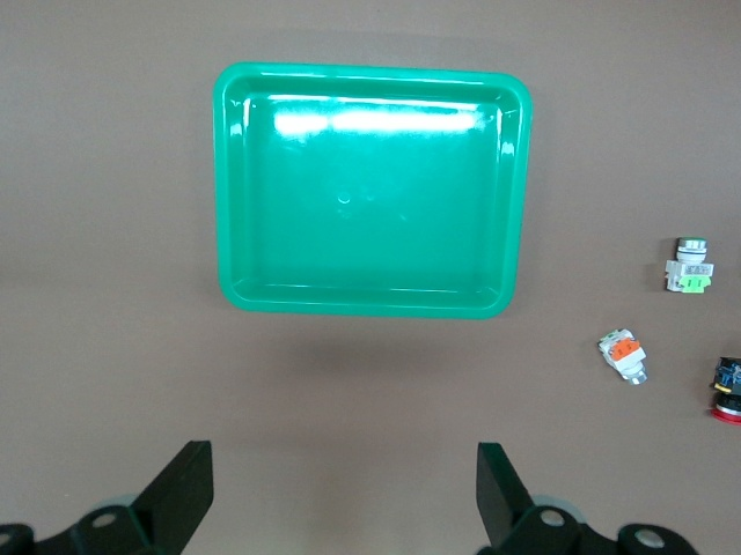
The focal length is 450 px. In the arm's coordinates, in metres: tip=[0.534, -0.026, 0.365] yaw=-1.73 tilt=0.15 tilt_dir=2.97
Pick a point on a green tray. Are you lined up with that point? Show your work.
Green tray: pixel (372, 182)
Spot straight below the gripper: (365, 259)
Offset right in the image ~ 0.010 m
Offset up in the image ~ 0.089 m
Image right, in the arm's axes = (cos(yaw), sin(yaw)) = (cos(-1.73), sin(-1.73)) = (-0.159, -0.987)
Image up, in the arm's axes = (-sin(yaw), cos(yaw)) = (0.987, -0.159)
Move = offset right * image right + offset up * image up = 0.010 * (-0.159, -0.987) + 0.089 * (0.987, -0.159) = (0.086, -0.024) m
Target = tip + move = (0.534, -0.026) + (0.086, -0.024) = (0.620, -0.050) m
Length of the move = sqrt(0.086**2 + (-0.024)**2) = 0.089 m
Lined up (within 0.02 m)? 0.089 >= 0.02, so no
